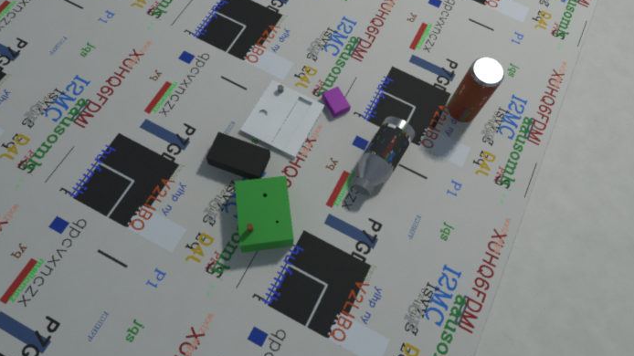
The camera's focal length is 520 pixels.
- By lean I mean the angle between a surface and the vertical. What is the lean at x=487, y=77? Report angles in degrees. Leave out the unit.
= 89
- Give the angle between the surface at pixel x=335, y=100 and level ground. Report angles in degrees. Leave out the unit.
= 0
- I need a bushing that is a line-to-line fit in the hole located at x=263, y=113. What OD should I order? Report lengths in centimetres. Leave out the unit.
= 1.5
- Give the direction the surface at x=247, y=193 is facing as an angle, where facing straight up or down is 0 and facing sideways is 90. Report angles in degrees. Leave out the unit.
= 0
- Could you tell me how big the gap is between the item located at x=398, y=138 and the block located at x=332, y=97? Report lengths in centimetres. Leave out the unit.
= 6.3
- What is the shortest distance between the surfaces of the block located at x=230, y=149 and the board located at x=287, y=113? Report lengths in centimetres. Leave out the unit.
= 1.6
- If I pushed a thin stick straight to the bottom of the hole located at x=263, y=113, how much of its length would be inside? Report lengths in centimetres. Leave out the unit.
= 0.5
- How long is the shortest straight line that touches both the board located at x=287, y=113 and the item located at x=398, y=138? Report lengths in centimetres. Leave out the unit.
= 9.8
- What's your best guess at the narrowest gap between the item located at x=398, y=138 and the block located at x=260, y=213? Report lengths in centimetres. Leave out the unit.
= 10.4
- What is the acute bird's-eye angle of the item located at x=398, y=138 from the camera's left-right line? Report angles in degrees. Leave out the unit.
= 58
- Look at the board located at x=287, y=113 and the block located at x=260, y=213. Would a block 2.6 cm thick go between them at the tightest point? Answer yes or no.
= yes
